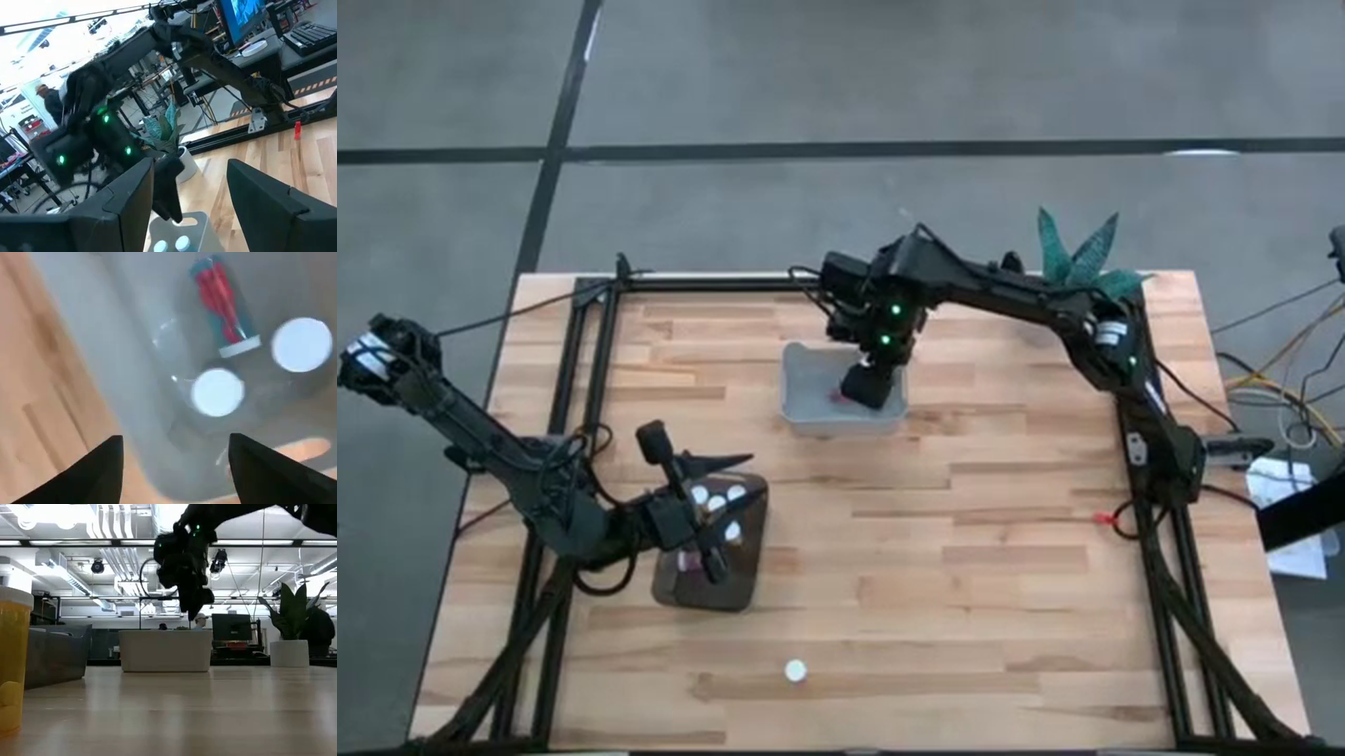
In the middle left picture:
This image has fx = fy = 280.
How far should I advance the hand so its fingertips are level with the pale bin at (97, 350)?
Approximately 6.4 centimeters
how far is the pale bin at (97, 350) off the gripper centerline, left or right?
Left 4.4 centimeters
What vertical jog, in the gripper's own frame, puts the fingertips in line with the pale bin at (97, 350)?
Up 2.6 centimeters
